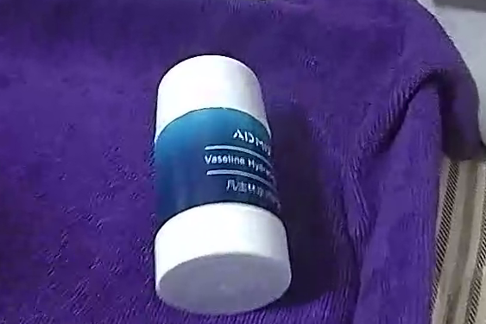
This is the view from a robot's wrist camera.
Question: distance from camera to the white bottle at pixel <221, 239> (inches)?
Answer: about 5.0 inches

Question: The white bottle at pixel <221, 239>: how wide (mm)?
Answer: about 33 millimeters

